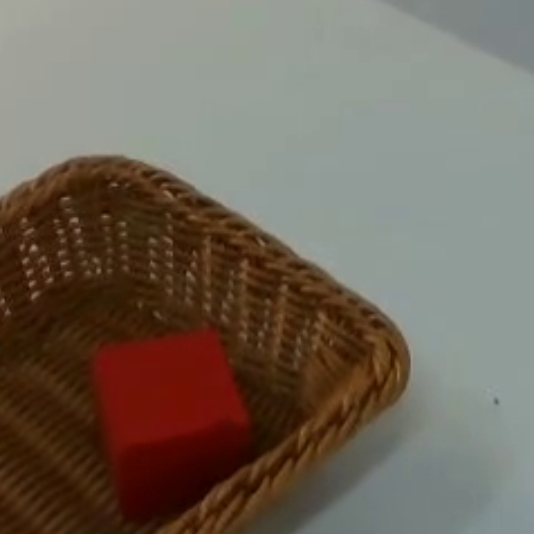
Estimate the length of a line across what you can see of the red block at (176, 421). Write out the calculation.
True size ≈ 5.3 cm
Edge pixels: (103, 436), (244, 408)
Size in the image = √((244 − 103)² + (436 − 408)²) = 144 px
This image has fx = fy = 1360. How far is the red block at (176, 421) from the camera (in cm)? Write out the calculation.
Distance from the camera = focal length × true size / size in the image = 1360 × 5.3 / 144 = 50.1 cm
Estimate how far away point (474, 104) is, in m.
0.77
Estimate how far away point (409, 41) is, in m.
0.81
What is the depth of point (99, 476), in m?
0.55
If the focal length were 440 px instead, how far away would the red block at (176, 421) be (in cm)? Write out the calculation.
Distance from the camera = focal length × true size / size in the image = 440 × 5.3 / 144 = 16.2 cm
